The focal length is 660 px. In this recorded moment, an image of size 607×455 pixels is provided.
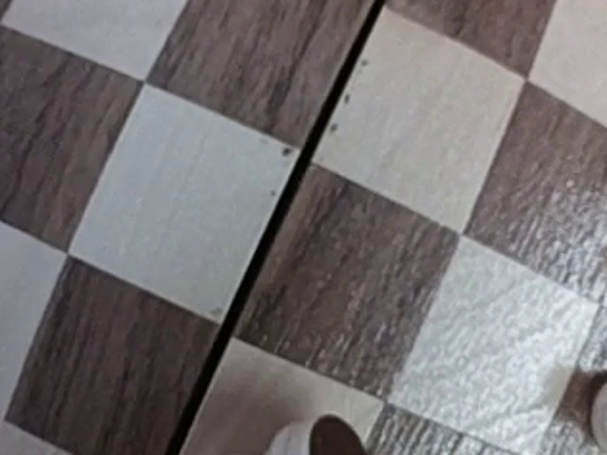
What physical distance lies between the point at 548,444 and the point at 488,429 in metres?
0.01

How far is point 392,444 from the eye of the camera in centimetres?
10.4

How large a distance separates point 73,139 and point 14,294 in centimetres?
2.7

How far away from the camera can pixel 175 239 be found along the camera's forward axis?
0.10 m

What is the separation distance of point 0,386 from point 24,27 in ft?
0.20

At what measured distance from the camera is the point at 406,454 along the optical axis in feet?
0.34

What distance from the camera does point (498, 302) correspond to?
107 millimetres

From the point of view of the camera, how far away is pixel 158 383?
4.00 inches

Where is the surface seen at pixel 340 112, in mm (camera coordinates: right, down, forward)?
(6, -19, 106)

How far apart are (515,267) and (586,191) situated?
0.02 meters

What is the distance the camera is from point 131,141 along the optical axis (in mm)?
104

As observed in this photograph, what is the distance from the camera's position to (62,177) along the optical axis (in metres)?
0.10

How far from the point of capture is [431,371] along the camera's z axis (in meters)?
0.10

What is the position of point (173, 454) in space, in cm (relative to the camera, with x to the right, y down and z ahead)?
(-2.1, 3.7, 10.2)
